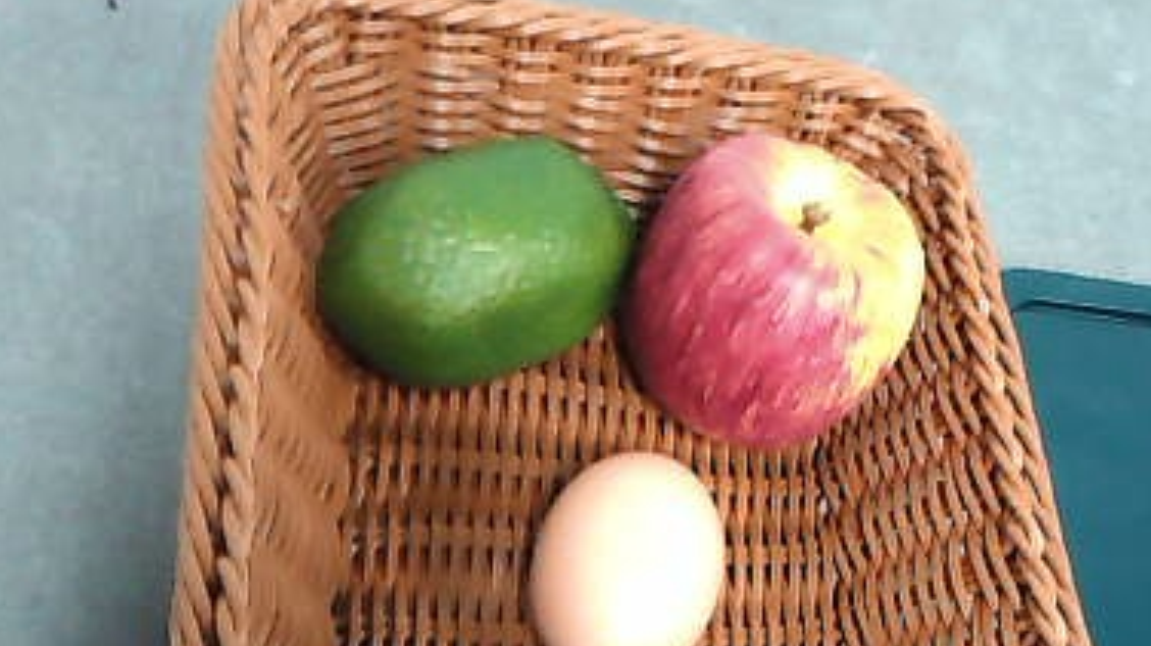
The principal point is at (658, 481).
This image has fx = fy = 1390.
**Output the position of the egg relative to the camera: x, y, z in centimetres, axes x right, y down, z forward.**
(-0.6, 1.9, 30.9)

**Report the vector from the camera to the apple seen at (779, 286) as three numbers in centimetres, with axes x right, y down, z forward.**
(2.8, -4.5, 32.1)

